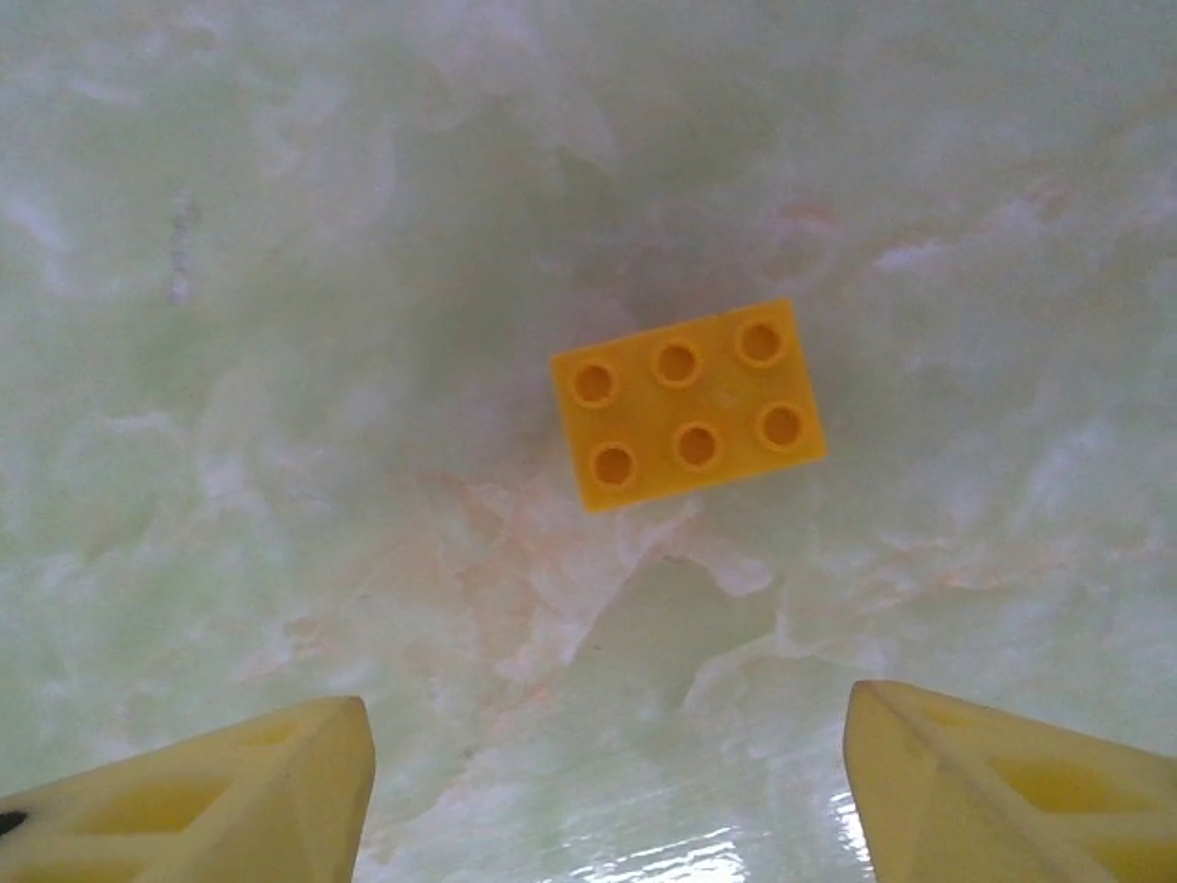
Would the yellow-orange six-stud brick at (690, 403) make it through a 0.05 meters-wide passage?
Yes
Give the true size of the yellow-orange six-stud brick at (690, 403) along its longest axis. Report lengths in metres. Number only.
0.048
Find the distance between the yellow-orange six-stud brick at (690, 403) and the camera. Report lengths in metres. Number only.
0.137
